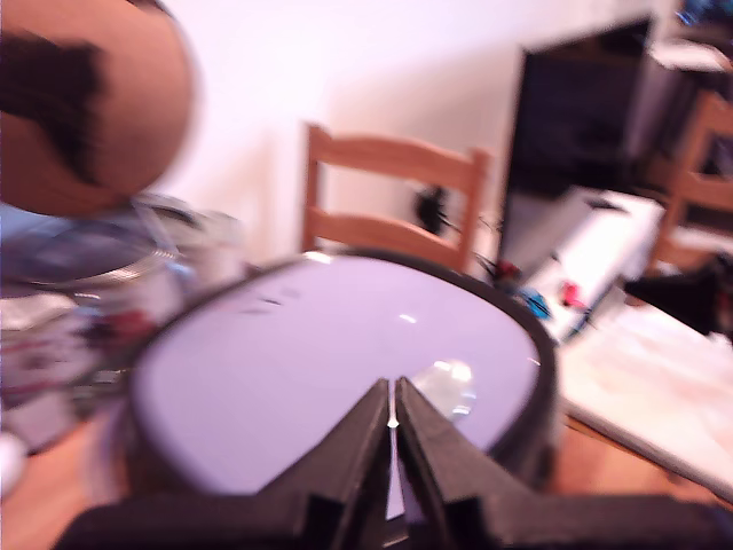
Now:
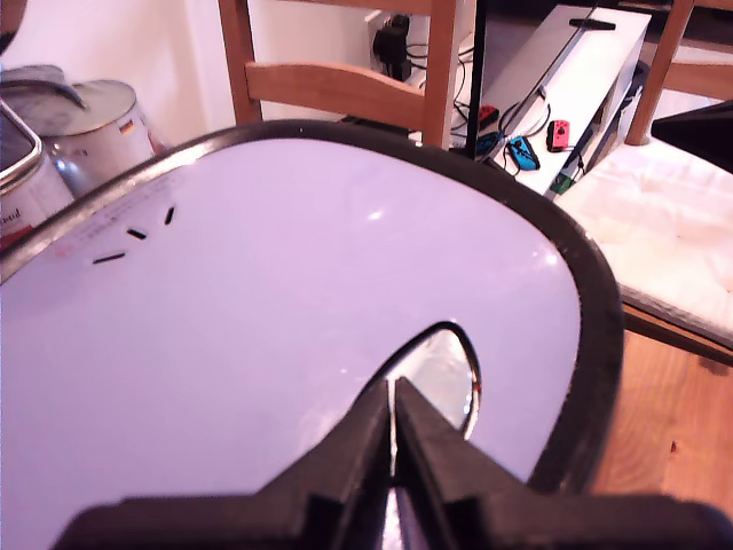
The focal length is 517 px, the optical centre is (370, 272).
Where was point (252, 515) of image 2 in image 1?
on the gripper
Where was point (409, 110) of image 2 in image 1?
[441, 256]
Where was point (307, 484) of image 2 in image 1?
on the gripper
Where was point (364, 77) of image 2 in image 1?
[405, 228]
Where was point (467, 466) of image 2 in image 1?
on the gripper
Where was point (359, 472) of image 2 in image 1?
on the gripper
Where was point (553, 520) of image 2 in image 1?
on the gripper
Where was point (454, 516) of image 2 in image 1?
on the gripper
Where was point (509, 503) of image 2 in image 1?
on the gripper
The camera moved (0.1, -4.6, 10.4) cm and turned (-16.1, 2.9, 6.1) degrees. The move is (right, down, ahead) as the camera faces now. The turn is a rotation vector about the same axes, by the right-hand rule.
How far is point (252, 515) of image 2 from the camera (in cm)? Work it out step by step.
Same point in image 1: it moves with the camera, so can't triangulate
Depth ≈ 5.6 cm
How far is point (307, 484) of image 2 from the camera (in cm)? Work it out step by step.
Same point in image 1: it moves with the camera, so can't triangulate
Depth ≈ 8.2 cm
